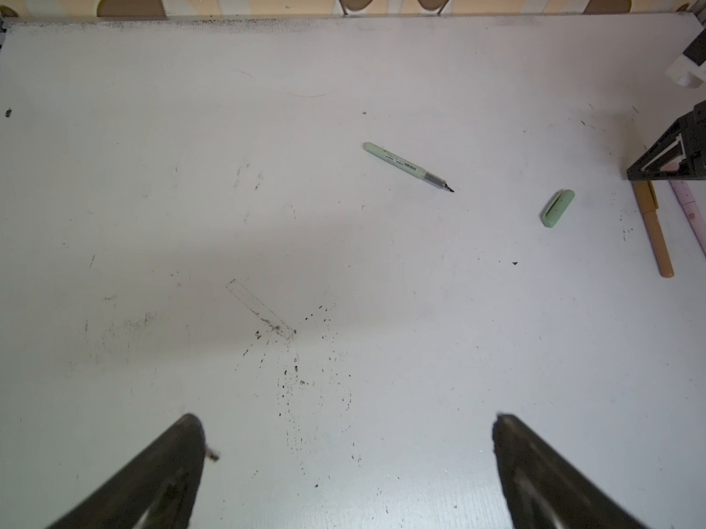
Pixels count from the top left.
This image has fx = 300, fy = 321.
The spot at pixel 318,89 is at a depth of 40 cm.
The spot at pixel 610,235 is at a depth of 36 cm.
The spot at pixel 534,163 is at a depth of 39 cm.
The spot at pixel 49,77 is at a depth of 37 cm.
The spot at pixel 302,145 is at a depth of 37 cm.
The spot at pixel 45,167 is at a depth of 33 cm.
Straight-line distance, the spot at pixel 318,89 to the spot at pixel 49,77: 34 cm.
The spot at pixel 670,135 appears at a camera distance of 35 cm.
